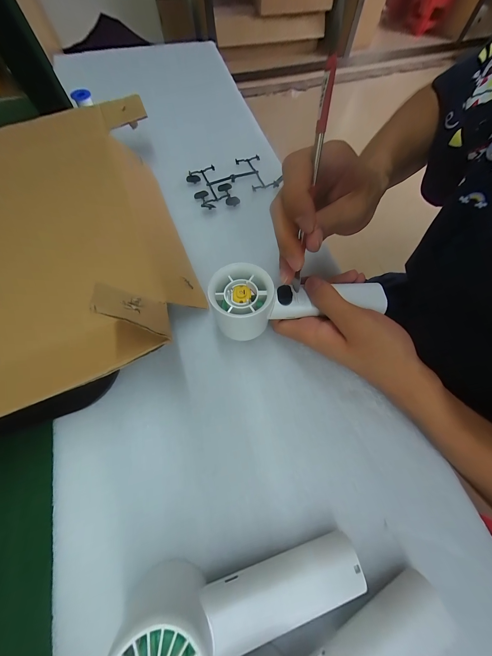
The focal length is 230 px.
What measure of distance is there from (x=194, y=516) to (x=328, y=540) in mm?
103

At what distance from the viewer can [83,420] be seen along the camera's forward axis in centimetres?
20.1

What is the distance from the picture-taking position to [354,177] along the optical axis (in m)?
0.161

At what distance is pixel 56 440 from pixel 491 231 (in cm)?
48.2

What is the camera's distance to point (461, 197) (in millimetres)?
245

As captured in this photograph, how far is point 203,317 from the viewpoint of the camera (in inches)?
9.10

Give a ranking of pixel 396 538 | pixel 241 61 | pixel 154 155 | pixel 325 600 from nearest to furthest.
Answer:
1. pixel 325 600
2. pixel 396 538
3. pixel 154 155
4. pixel 241 61

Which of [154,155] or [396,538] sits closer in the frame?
[396,538]

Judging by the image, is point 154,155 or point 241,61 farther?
point 241,61

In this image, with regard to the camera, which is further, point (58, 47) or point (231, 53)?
point (231, 53)

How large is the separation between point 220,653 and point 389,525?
0.463 feet

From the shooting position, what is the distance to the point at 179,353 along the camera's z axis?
22.0 cm

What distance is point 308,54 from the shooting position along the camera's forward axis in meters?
1.842

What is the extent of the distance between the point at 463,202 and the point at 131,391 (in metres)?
0.394

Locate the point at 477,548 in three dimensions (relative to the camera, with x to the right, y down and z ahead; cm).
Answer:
(17.9, 17.1, 17.7)

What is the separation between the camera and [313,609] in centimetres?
14.5

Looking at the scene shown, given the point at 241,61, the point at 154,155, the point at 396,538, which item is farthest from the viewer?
the point at 241,61

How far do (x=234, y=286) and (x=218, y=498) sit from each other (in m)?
0.180

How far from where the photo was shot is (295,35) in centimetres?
162.8

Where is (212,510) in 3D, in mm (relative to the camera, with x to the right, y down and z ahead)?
(-27, 146, 182)

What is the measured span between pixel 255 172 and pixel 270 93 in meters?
2.427

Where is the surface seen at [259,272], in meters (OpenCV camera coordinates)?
(0.013, -0.051, 0.207)

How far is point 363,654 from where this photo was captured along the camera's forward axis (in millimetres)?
135
